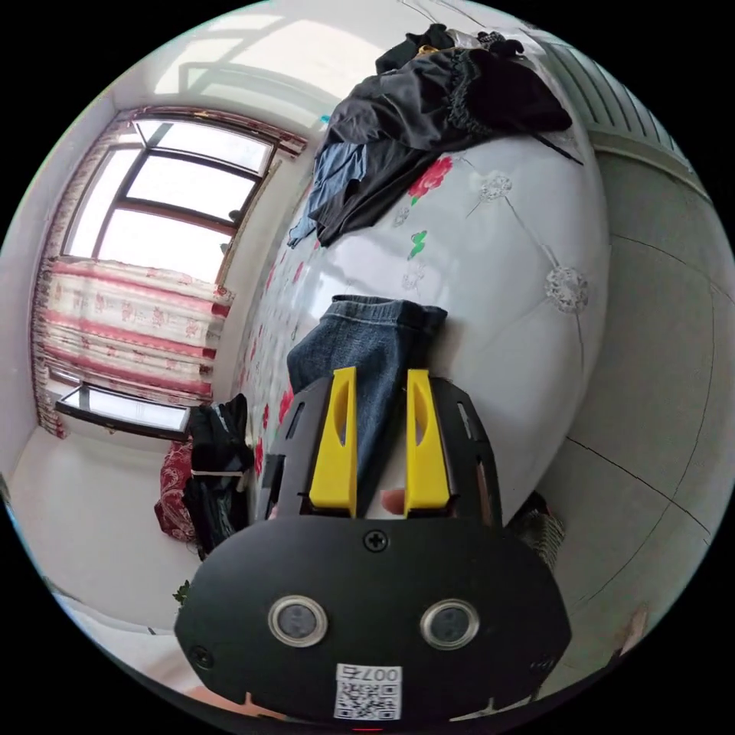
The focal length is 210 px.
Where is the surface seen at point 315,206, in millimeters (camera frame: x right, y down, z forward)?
(-160, -494, 510)

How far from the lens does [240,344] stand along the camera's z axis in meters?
1.62

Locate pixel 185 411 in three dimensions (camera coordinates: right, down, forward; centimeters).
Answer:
(-165.7, 34.0, 150.0)

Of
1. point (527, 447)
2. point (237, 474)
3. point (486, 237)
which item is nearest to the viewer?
point (527, 447)

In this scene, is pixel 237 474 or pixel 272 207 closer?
pixel 237 474

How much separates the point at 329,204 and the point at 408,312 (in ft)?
1.60

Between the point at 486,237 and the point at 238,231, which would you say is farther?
the point at 238,231

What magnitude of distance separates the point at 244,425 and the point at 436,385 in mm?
854

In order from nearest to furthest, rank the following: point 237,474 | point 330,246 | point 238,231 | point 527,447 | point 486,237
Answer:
point 527,447 < point 486,237 < point 330,246 < point 237,474 < point 238,231

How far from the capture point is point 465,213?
0.15 metres

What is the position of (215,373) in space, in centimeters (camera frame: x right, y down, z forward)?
(-130.1, -0.5, 154.7)

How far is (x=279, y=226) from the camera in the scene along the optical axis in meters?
1.44

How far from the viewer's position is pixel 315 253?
507mm

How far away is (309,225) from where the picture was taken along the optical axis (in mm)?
607

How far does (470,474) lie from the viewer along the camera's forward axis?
64 millimetres

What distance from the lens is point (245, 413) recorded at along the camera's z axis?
2.601ft

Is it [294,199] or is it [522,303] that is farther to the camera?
[294,199]

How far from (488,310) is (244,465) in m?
0.84

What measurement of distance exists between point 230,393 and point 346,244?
181.4 centimetres

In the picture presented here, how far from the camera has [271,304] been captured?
92.9 cm

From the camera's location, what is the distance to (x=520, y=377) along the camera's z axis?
104mm

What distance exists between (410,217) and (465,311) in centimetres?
16.1

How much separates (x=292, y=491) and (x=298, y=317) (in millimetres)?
472
